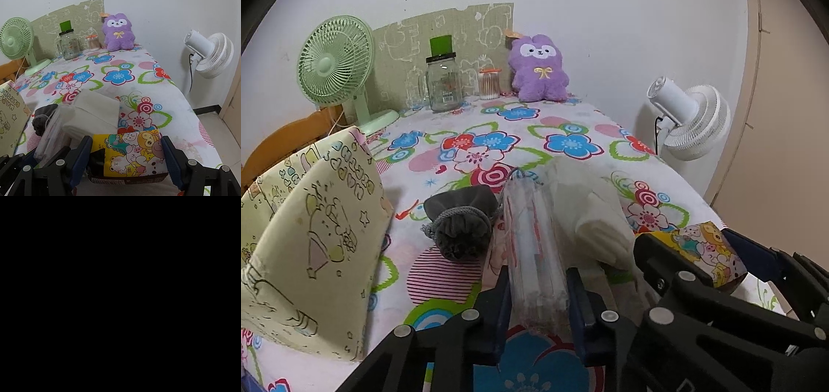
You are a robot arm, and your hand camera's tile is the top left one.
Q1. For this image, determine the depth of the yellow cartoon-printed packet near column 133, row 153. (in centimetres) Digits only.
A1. 10.0

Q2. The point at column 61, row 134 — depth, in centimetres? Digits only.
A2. 13.2

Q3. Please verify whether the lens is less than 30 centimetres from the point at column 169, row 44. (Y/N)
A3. N.

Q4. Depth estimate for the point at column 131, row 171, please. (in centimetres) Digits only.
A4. 8.8

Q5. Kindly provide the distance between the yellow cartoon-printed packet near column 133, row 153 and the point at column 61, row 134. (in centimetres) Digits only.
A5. 9.0

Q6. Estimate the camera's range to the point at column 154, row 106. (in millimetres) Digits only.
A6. 209

